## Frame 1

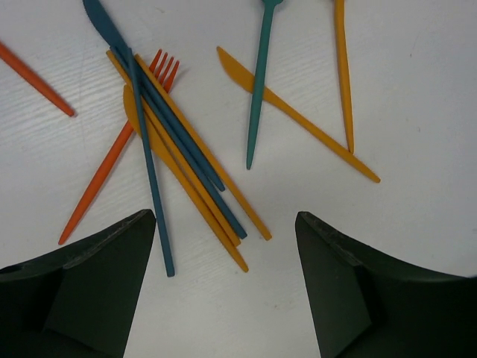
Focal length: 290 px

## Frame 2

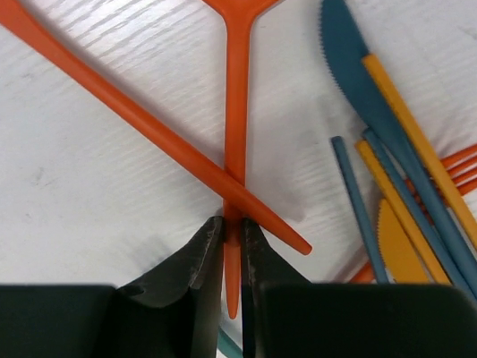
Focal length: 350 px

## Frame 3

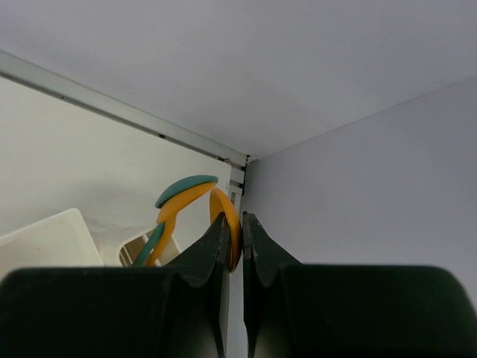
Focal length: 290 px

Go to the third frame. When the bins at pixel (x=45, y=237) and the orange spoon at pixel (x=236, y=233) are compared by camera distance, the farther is the bins.
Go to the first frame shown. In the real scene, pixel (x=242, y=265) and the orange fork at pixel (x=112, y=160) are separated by 145 mm, point to point.
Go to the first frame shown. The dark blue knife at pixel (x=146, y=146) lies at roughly 227 mm from the camera.
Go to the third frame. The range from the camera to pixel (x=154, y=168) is 377 mm.
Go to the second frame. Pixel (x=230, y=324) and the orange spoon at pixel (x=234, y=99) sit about 112 mm from each other.
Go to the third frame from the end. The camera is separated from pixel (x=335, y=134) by 262 mm.
